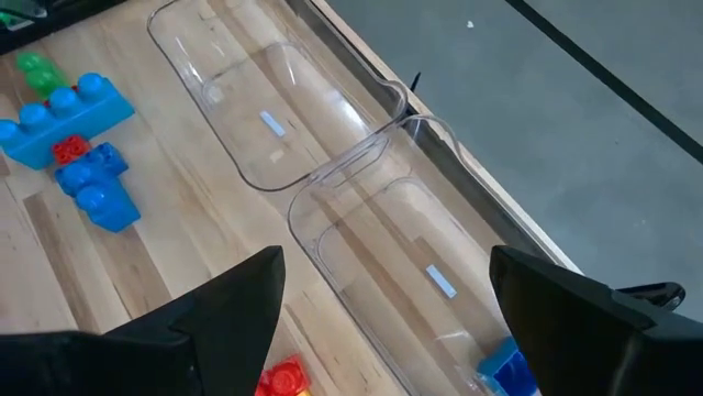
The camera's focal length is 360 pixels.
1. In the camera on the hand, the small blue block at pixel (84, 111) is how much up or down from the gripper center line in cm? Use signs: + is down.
-0.8
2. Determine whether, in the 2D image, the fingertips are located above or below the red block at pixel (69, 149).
below
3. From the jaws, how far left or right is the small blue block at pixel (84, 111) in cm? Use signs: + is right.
-31.9
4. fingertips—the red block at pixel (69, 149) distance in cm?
44.7
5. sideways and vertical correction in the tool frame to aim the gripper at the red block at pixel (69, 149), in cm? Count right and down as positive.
(-33.5, 3.1)
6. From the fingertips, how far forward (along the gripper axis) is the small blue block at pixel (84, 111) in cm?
31.0
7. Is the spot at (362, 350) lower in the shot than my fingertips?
yes
